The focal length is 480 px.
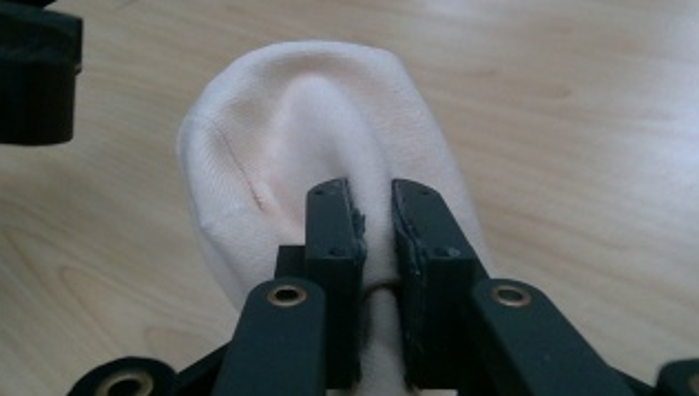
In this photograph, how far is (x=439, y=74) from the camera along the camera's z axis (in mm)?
288

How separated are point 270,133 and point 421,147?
3.5 centimetres

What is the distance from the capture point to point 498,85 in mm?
276

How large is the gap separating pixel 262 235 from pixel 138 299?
132 millimetres

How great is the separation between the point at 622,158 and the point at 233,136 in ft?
0.65

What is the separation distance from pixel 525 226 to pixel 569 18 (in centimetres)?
18.2

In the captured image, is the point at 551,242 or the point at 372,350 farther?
the point at 551,242

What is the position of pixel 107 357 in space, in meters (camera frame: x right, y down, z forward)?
(-0.094, 0.062, 0.182)

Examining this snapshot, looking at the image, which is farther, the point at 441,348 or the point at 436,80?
the point at 436,80

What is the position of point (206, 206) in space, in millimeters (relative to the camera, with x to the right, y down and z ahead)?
(-29, 2, 98)

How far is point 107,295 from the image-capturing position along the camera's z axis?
202mm

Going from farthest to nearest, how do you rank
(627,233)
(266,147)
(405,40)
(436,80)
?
(405,40), (436,80), (627,233), (266,147)

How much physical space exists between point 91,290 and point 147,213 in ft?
0.15

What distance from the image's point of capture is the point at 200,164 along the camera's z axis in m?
0.10

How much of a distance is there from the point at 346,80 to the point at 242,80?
2.4 centimetres

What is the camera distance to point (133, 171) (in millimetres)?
254

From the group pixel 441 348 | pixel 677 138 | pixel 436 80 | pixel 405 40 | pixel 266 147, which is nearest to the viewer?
pixel 441 348

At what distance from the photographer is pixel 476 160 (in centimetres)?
23.8

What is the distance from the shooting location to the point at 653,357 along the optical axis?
0.17m

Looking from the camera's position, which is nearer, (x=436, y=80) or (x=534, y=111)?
(x=534, y=111)

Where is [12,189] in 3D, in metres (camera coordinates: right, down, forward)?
(-0.184, -0.005, 0.253)

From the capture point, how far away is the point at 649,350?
16.9 cm

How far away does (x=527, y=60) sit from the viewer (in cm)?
29.0
